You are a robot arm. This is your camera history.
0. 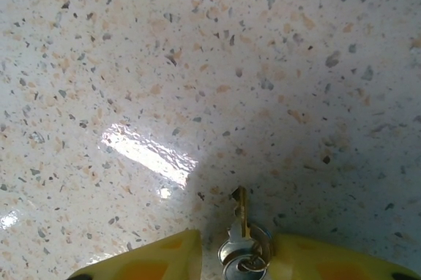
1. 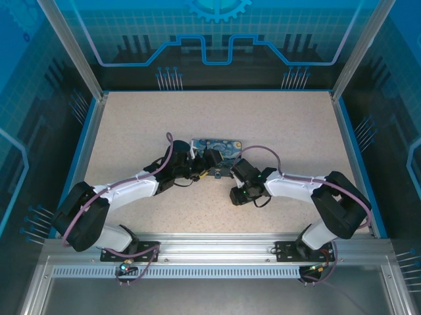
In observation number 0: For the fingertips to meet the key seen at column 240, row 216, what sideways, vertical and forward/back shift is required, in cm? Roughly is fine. 0 right, 1 up, 0 forward
